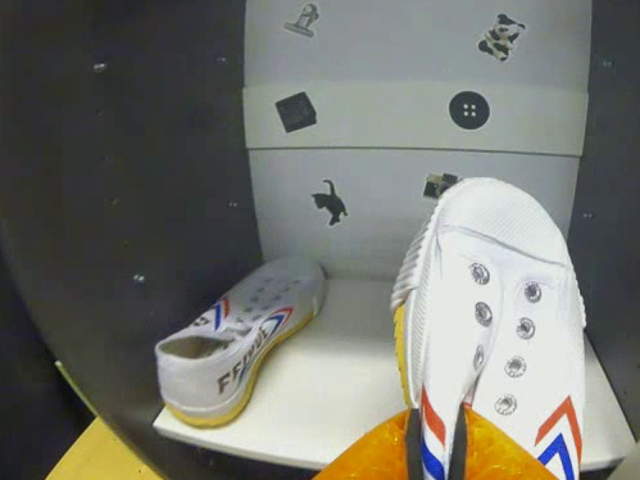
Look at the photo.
the shoe cabinet @ column 125, row 152 depth value (m) ... 0.30
the white shelf @ column 330, row 383 depth value (m) ... 0.35
the back panel @ column 413, row 36 depth value (m) ... 0.37
